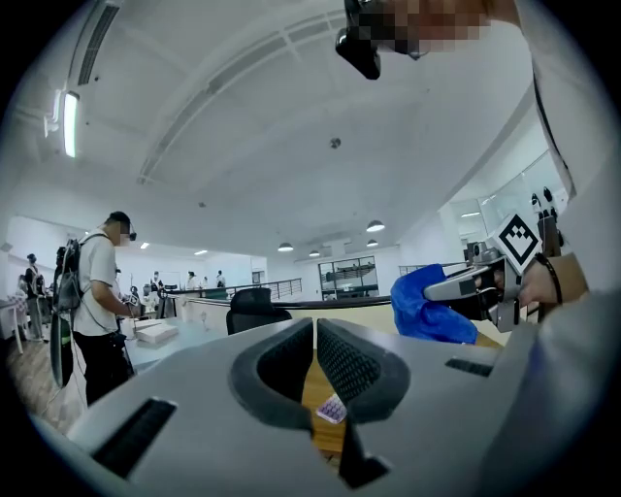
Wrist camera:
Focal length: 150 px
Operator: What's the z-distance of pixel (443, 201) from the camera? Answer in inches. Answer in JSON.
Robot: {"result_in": 96}
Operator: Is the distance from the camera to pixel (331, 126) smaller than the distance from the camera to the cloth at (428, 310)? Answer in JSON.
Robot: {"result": false}
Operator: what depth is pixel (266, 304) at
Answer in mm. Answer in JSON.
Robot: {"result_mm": 852}
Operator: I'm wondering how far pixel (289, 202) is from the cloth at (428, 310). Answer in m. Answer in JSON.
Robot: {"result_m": 4.08}
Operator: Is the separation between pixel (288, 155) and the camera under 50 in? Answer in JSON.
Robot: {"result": false}
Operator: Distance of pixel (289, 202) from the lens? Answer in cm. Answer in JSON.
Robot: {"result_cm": 395}
